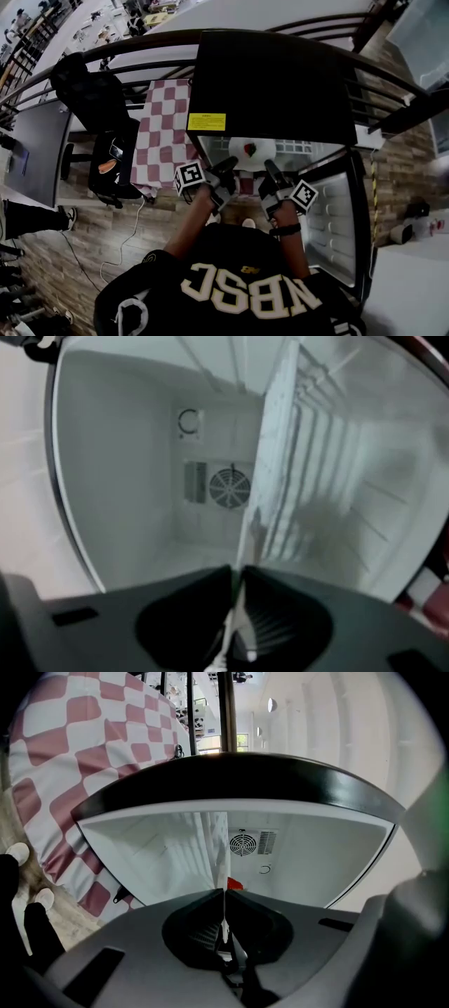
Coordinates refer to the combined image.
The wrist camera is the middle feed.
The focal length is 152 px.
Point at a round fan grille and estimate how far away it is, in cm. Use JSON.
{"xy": [229, 488], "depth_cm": 29.1}
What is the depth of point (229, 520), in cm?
32.8
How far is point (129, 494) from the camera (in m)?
0.20
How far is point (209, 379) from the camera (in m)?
0.17
